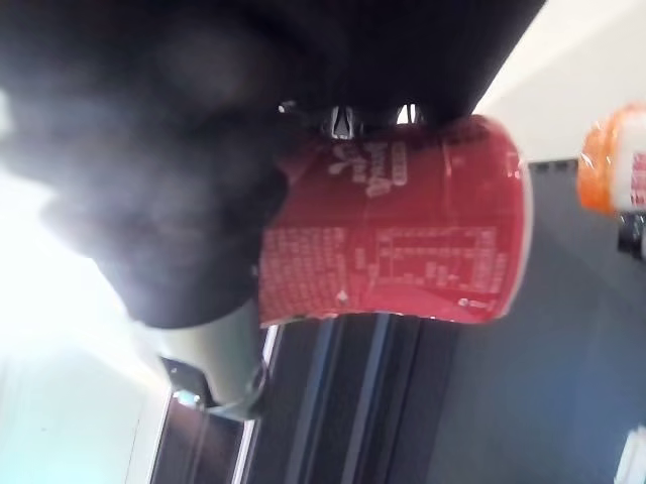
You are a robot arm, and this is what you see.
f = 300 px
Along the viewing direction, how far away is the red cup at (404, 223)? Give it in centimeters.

7.4 centimeters.

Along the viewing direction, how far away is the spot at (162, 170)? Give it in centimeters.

4.6 centimeters.

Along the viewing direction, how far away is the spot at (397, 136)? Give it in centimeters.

8.2 centimeters.

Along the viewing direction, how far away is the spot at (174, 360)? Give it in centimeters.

7.0 centimeters.

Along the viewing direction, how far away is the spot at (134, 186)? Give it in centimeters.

4.7 centimeters.

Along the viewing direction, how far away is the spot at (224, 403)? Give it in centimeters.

8.0 centimeters.

